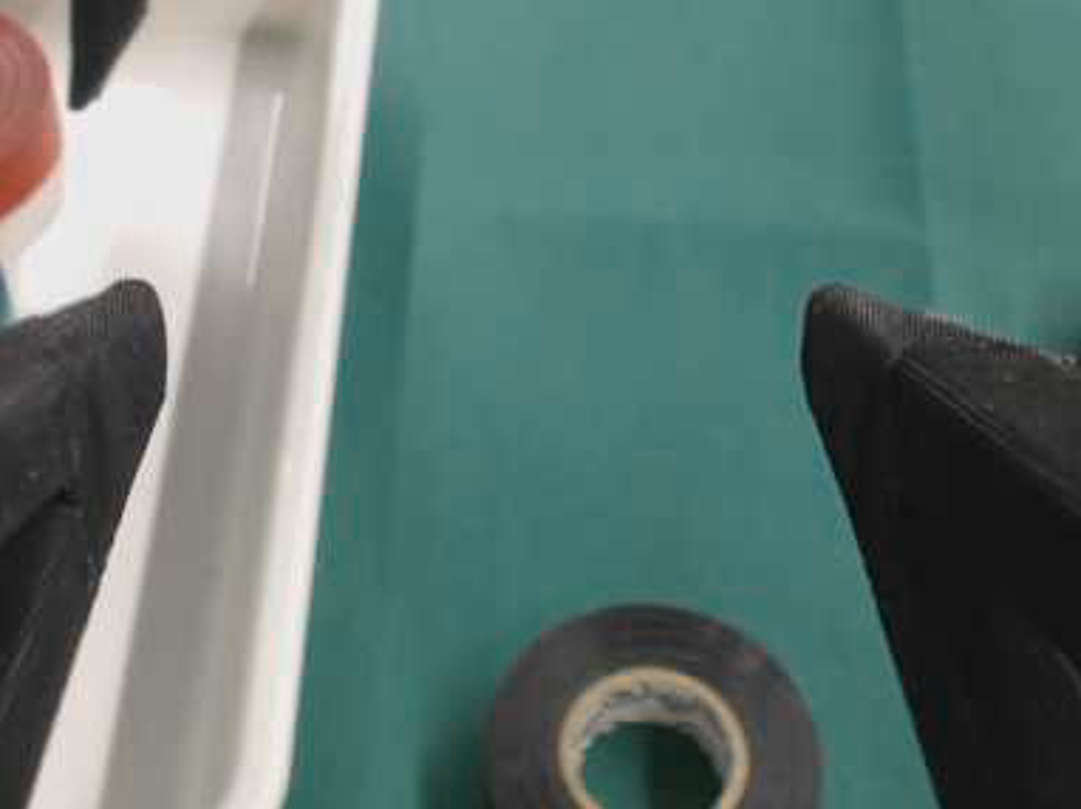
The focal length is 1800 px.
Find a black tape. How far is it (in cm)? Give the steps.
Location: (618, 666)
Edges: (488, 734), (816, 734)
Size in the image = 816 - 488 = 328 px
Actual size ≈ 6.6 cm
Depth = focal length × actual size / size in the image = 1800 × 6.6 / 328 = 36.2 cm
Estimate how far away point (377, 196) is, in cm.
47.9
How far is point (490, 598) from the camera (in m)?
0.402
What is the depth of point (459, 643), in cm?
39.5
